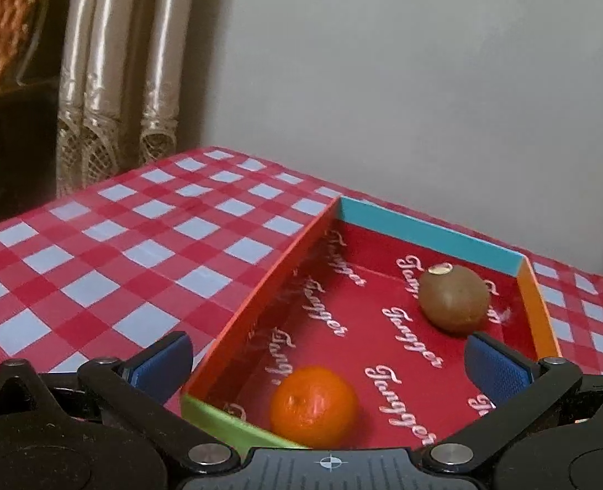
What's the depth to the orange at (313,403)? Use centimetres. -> 16.6
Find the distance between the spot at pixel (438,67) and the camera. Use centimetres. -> 45.6
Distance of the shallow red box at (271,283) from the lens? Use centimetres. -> 21.3
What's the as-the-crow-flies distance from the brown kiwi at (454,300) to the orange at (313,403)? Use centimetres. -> 14.1
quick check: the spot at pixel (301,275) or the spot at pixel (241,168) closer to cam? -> spot at pixel (301,275)
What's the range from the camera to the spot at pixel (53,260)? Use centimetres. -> 26.8
